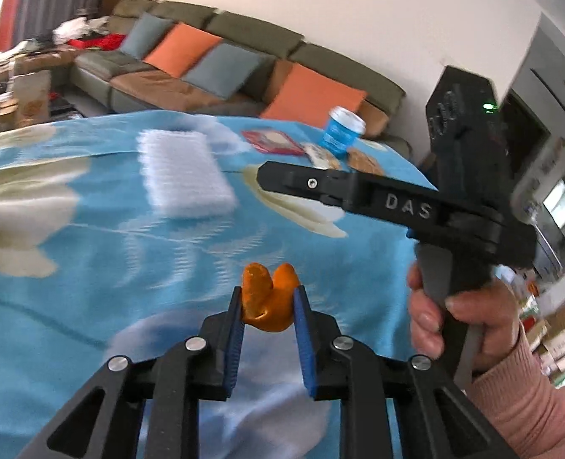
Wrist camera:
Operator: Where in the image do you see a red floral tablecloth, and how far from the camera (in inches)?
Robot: not in the image
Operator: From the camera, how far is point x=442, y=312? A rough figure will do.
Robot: 5 in
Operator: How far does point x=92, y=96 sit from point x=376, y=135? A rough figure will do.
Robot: 75 in
